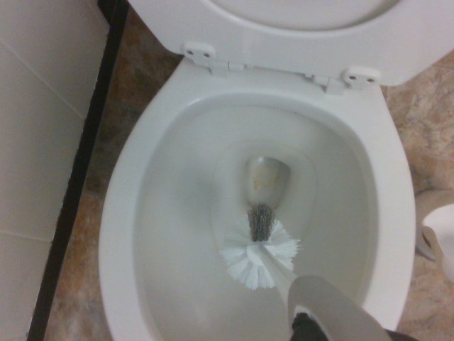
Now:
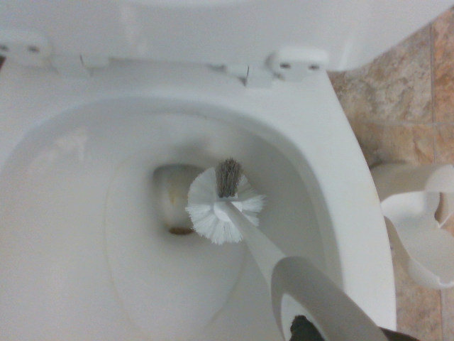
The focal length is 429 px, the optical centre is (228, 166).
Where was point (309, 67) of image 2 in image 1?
[368, 79]
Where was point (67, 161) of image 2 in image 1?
[198, 134]
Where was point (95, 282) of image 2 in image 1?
[199, 224]
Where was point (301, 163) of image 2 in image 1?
[356, 147]
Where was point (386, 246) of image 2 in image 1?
[409, 206]
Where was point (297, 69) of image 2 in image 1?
[360, 81]
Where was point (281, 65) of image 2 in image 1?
[350, 77]
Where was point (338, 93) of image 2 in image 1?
[399, 128]
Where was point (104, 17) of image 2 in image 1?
[252, 38]
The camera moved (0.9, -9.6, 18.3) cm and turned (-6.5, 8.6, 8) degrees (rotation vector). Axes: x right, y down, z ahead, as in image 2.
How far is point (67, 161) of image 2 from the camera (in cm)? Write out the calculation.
Same point in image 1: (198, 134)
Lens distortion: small
Corrected for the turn = (198, 134) rotated by (6.5, -8.6, -8) degrees = (123, 92)
Shift in y = 92 - 161 = -69 px
Pixels from centre = 92 - 166 = -74 px
Depth = (focal length * move down - pixels from centre * move ahead) / shift = (429 * (-9.6) - (-74) * 18.3) / (-69) = (-4118.4 - (-1354.2)) / (-69) = -2764.2 / (-69) = 40.1 cm
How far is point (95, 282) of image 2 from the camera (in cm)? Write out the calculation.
Same point in image 1: (199, 224)
Lens distortion: small
Corrected for the turn = (199, 224) rotated by (6.5, -8.6, -8) degrees = (139, 184)
Shift in y = 184 - 282 = -98 px
Pixels from centre = 184 - 166 = 18 px
Depth = (focal length * move down - pixels from centre * move ahead) / shift = (429 * (-9.6) - 18 * 18.3) / (-98) = (-4118.4 - 329.4) / (-98) = -4447.8 / (-98) = 45.4 cm
